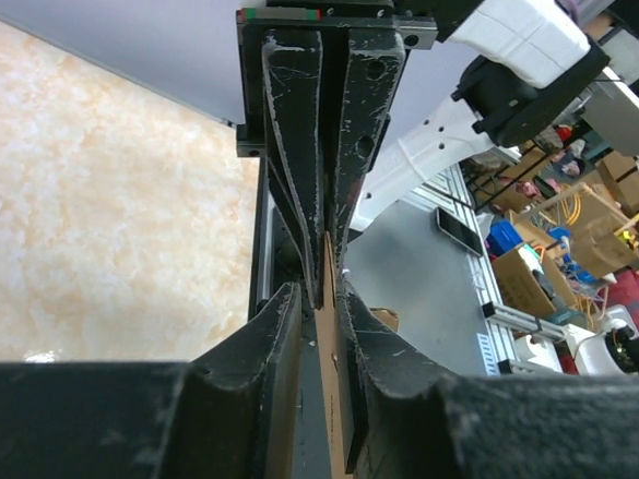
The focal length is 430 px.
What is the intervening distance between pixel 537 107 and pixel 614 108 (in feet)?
1.94

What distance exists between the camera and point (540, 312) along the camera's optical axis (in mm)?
2327

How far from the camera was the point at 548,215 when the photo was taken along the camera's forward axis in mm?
3264

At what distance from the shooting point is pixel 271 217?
0.69m

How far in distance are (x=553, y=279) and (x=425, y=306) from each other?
2296 mm

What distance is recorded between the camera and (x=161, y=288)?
518 millimetres

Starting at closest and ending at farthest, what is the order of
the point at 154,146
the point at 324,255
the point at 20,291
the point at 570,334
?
the point at 324,255, the point at 20,291, the point at 154,146, the point at 570,334

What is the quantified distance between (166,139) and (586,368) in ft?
3.17

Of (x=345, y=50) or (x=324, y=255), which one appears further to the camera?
(x=324, y=255)

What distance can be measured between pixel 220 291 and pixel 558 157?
14.808 feet

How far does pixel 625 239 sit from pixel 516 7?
2869mm

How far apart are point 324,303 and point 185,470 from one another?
168mm

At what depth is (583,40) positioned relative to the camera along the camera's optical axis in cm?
37.5

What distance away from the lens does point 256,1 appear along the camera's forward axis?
0.516 ft

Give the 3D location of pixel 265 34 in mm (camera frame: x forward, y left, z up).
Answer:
(155, 20, 76)

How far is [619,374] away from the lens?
0.113 ft

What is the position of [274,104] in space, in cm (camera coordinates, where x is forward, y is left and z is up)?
(16.6, 1.8, 5.3)

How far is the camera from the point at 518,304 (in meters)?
2.42

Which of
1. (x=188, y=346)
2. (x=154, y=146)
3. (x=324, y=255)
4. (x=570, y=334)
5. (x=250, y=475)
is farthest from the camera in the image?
(x=570, y=334)

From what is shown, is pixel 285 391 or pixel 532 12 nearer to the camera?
pixel 285 391

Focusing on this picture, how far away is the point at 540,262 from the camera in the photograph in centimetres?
260.7

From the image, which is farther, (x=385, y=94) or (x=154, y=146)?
(x=154, y=146)

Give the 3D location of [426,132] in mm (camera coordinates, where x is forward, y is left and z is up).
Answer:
(486, -122, 122)
